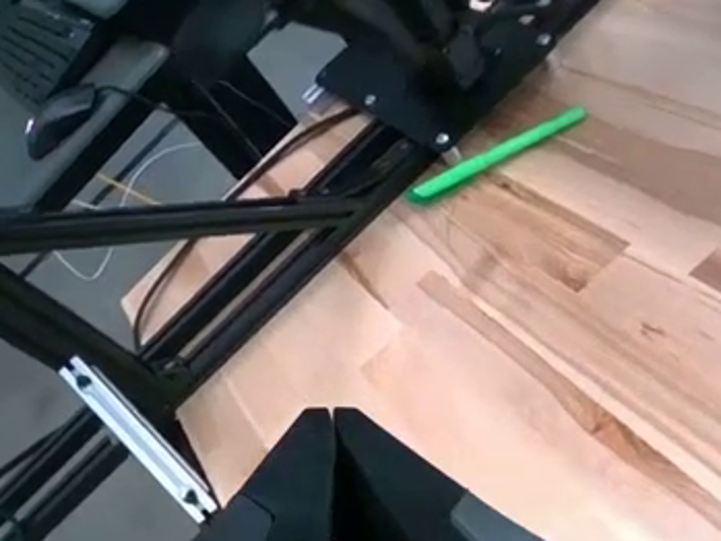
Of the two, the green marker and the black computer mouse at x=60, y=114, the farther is the black computer mouse.
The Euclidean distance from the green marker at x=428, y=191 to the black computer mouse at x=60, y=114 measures 0.539 metres.
